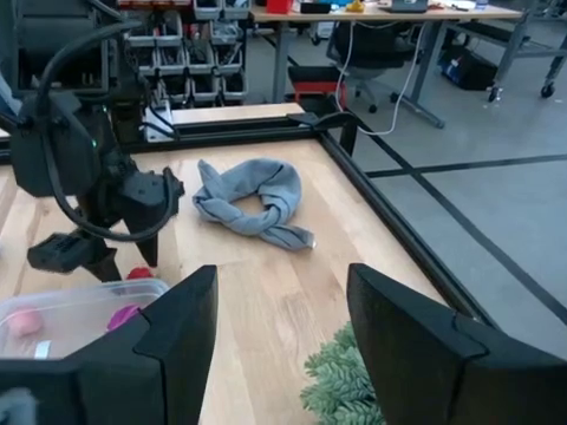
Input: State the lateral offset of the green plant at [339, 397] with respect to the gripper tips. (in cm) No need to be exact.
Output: right: 5 cm
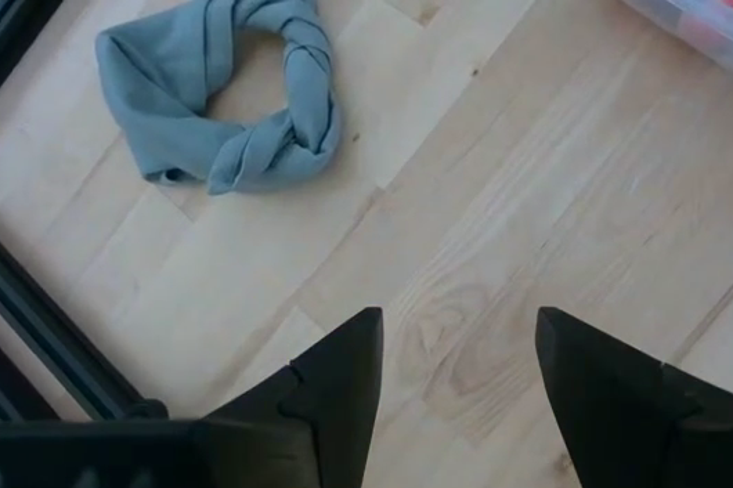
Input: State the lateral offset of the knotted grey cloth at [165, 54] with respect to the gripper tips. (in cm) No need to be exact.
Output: left: 18 cm
